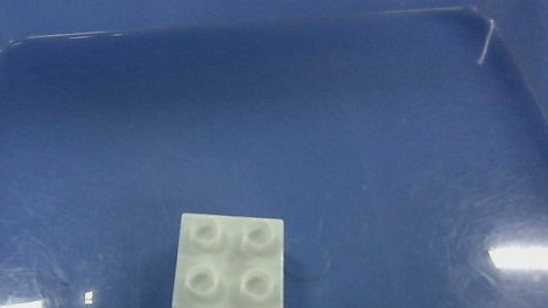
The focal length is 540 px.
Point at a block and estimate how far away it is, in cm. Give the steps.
Position in the image: (229, 257)
Edge pixels: (175, 271), (282, 271)
Size in the image = 282 - 175 = 107 px
Actual size ~ 3.2 cm
Distance = focal length * actual size / size in the image = 540 * 3.2 / 107 = 16.1 cm
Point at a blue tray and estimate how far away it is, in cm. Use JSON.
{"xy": [385, 103], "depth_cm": 21.7}
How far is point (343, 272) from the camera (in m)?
0.182
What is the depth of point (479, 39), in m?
0.235
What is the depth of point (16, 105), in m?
0.214
